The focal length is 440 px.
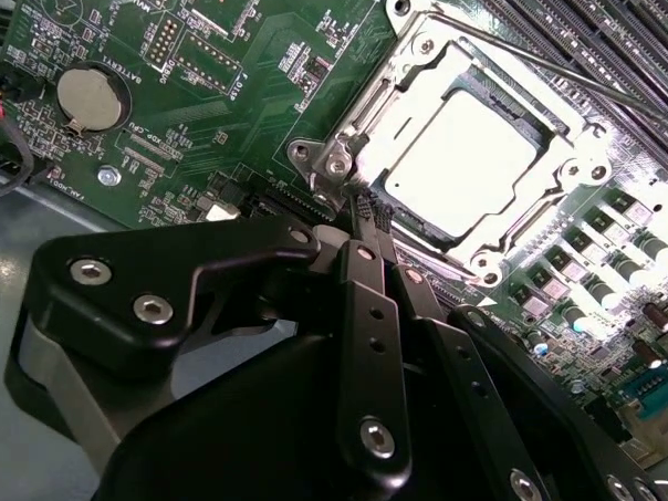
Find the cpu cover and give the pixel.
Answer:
(576,148)

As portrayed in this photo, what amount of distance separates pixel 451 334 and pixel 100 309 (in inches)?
2.82

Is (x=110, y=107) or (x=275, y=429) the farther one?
(x=110, y=107)

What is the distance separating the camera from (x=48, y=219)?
15.3 cm

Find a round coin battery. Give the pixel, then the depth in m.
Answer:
(90, 100), 0.137 m

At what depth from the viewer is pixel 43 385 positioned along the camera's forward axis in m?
0.077

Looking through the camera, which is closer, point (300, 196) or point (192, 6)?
point (192, 6)

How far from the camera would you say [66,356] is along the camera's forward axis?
69 mm

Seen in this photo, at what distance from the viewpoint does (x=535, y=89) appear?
0.474 feet

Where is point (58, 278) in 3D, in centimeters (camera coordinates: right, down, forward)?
(-4.4, 0.4, 6.9)

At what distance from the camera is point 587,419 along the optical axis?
93 millimetres

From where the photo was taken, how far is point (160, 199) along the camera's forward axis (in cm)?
16.2

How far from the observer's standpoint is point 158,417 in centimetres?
6.3

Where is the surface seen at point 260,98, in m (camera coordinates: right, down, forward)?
(-0.024, -0.050, 0.145)

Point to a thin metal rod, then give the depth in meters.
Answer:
[525, 54], 0.138 meters

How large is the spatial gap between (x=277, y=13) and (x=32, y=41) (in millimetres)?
77

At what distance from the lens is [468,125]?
0.472ft

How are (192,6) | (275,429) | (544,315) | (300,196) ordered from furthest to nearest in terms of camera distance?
(544,315)
(300,196)
(192,6)
(275,429)

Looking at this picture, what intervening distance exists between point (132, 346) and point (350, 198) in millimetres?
98

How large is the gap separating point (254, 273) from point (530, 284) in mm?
131
